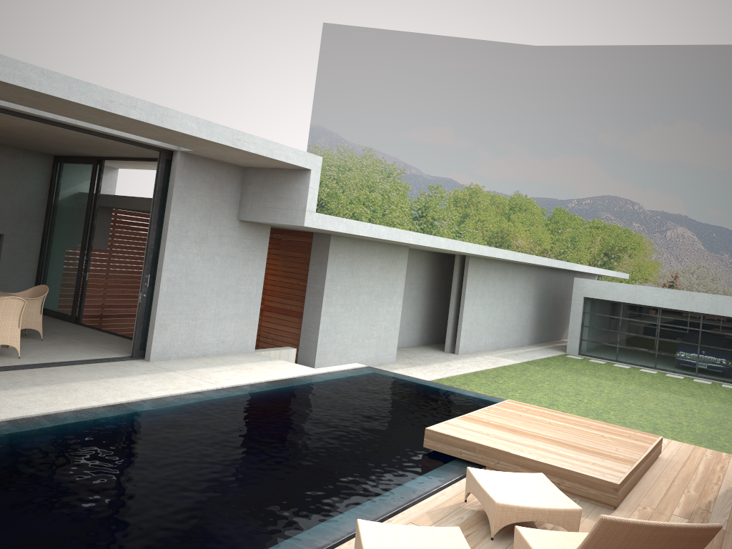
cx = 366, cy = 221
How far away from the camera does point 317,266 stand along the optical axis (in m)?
13.3

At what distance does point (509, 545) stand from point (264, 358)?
693 centimetres

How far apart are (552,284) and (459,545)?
75.9ft

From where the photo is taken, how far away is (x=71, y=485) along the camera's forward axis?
487 centimetres

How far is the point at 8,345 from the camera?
30.4 ft

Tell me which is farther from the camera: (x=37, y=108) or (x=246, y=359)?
(x=246, y=359)

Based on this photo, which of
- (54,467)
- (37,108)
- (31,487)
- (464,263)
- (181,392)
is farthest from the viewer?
(464,263)

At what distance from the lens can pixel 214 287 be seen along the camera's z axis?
10603 mm

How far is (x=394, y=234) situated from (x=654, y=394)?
8915 mm

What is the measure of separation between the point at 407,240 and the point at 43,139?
22.6 ft

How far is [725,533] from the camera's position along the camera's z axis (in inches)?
217

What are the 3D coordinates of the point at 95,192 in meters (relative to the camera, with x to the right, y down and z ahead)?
(-5.26, -0.56, 12.28)

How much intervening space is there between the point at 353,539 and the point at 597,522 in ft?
6.19

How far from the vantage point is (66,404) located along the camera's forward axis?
6.91 meters

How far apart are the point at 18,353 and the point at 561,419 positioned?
24.0ft

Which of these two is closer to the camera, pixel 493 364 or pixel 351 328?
pixel 351 328

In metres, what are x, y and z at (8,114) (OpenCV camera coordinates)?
(-4.47, -1.34, 7.89)

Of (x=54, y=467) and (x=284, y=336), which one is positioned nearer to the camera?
(x=54, y=467)

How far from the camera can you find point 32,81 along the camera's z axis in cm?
637

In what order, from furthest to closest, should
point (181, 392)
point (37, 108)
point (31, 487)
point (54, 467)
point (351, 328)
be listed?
point (351, 328) > point (181, 392) > point (37, 108) > point (54, 467) > point (31, 487)

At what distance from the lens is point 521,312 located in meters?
23.1

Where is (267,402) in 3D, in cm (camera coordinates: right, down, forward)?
(-126, 233, 810)

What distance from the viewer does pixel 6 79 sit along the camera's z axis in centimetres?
616
